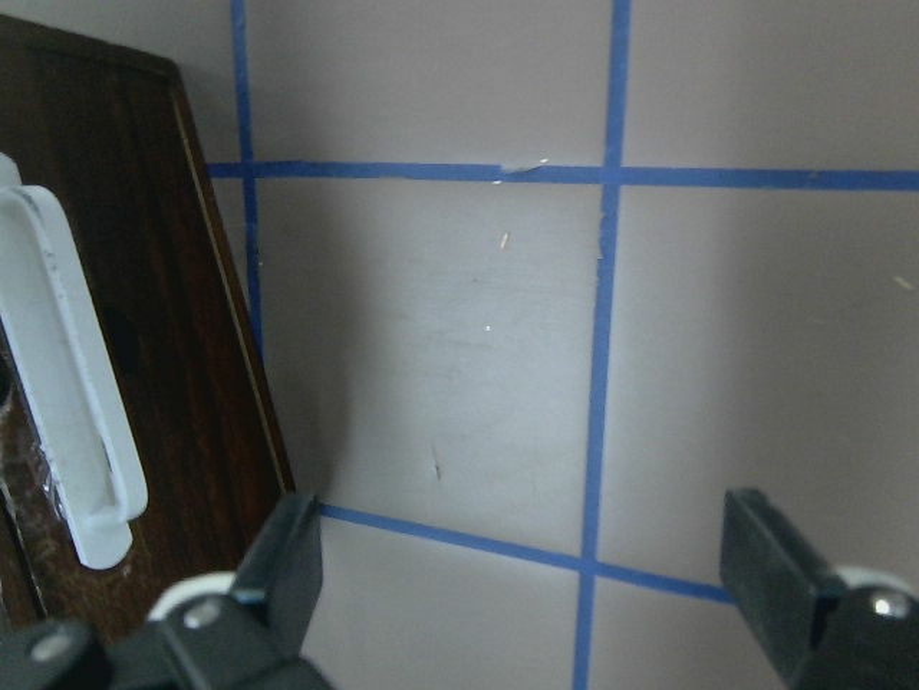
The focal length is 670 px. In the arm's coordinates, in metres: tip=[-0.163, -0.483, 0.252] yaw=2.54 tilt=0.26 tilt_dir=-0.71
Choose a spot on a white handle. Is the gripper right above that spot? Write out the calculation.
White handle: at (46, 302)
Spot straight below the gripper: (608, 337)
Error right in the picture ≈ -0.238 m
Error up in the picture ≈ 0.033 m
Picture right, in the arm's axes = (cos(yaw), sin(yaw)) = (cos(2.54), sin(2.54)) = (-0.824, 0.566)
Picture up, in the arm's axes = (-sin(yaw), cos(yaw)) = (-0.566, -0.824)
Move = error right × picture right + error up × picture up = -0.238 × (-0.824, 0.566) + 0.033 × (-0.566, -0.824) = (0.177, -0.162) m
Goal = tip + move = (-0.163, -0.483) + (0.177, -0.162) = (0.014, -0.645) m
Length of the move = √(0.177² + (-0.162)²) = 0.240 m
Lined up (within 0.02 m)? 0.240 ≥ 0.02, so no
